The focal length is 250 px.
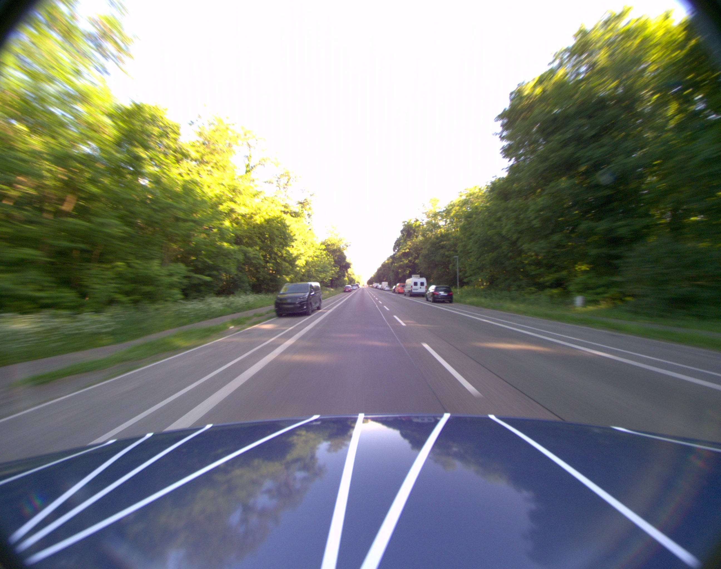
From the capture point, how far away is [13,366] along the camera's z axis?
622cm

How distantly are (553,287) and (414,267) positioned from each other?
50.1 meters

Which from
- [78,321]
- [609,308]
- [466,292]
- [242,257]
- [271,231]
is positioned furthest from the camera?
[466,292]

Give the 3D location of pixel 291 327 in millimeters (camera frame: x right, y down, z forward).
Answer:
(-3033, 1719, 10885)

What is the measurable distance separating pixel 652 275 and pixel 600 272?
4.86m

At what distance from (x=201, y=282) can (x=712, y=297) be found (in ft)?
76.3

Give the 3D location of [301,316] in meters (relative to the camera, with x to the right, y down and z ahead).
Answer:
(-3.53, 1.70, 14.86)

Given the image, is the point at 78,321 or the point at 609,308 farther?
the point at 609,308

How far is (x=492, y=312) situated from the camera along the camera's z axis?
15.1 m

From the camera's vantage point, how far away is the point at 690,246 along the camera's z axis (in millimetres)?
9517

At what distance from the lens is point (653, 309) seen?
37.3ft

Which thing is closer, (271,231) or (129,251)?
(129,251)

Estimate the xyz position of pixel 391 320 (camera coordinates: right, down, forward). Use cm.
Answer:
(134, 152, 1157)

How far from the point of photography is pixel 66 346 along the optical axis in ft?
25.2

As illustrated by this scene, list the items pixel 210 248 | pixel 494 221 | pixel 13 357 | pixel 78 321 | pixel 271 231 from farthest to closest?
pixel 271 231
pixel 494 221
pixel 210 248
pixel 78 321
pixel 13 357

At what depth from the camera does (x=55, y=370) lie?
618 centimetres

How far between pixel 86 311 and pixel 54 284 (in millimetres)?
1447

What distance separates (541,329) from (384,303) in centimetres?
1326

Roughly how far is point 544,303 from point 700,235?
704 cm

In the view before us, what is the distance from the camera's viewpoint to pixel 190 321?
12669mm

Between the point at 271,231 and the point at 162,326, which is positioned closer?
the point at 162,326

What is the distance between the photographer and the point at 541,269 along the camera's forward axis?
67.7 ft

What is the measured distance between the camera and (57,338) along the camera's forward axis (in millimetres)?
7423
